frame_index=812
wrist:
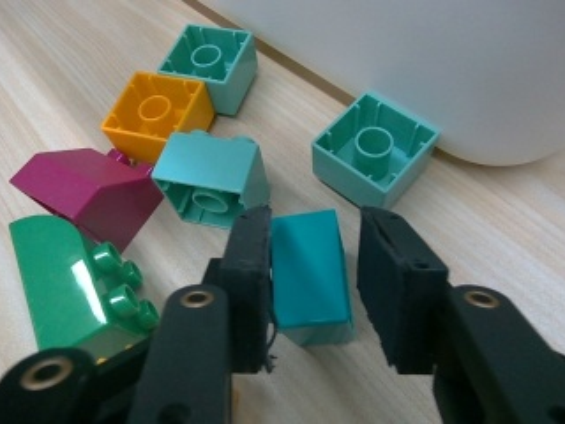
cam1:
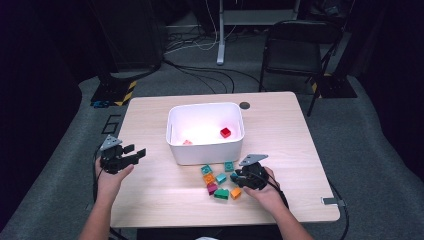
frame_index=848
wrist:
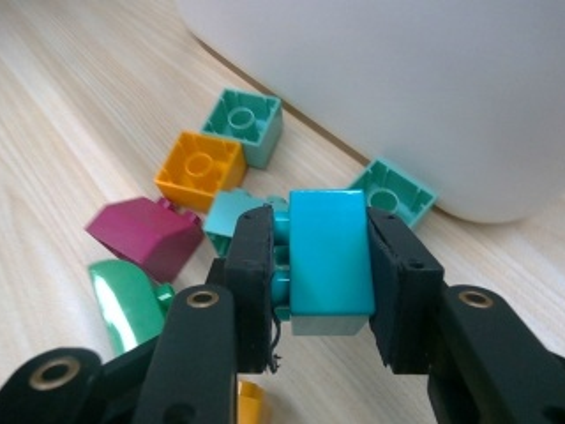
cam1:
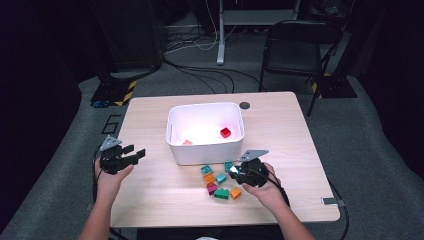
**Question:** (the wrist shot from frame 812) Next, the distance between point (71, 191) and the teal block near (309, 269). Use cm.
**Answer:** Around 8.3 cm

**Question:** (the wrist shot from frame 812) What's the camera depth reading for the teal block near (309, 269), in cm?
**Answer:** Around 9.2 cm

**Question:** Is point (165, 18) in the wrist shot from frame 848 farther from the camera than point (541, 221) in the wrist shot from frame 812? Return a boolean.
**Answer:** True

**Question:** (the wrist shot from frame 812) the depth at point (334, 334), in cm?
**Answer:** Around 9.2 cm

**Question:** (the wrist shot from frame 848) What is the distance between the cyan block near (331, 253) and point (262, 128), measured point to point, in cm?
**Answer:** Around 12.4 cm

